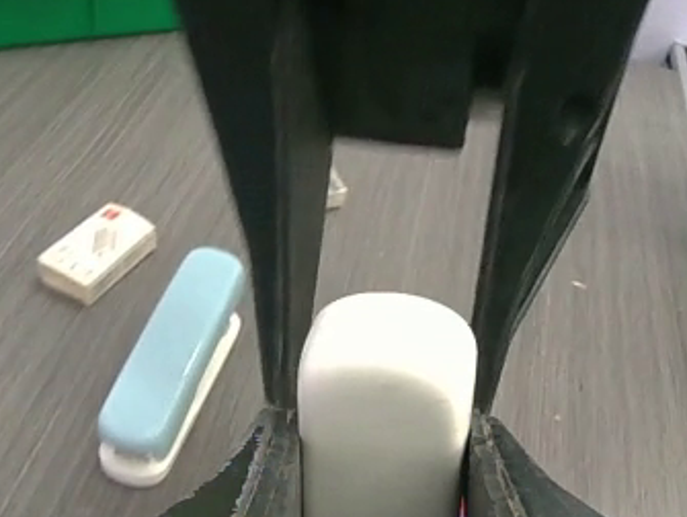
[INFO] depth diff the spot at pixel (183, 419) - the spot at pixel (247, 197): 15.9 centimetres.
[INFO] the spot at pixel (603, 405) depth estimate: 40.8 centimetres.
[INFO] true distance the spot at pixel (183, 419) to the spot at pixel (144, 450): 2.7 centimetres.
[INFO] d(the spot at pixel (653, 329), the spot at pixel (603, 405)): 7.8 centimetres.
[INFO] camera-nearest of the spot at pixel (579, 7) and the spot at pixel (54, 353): The spot at pixel (579, 7).
